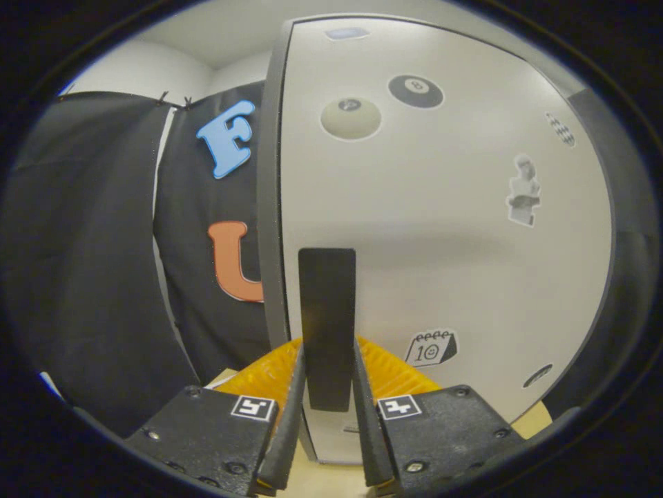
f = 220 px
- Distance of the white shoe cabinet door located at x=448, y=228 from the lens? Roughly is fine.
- 14 cm
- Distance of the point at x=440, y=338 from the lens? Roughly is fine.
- 15 cm
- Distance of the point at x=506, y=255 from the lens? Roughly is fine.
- 14 cm
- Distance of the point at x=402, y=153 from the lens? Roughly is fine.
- 14 cm
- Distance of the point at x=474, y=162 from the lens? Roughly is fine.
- 13 cm
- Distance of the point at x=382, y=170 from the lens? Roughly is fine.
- 15 cm
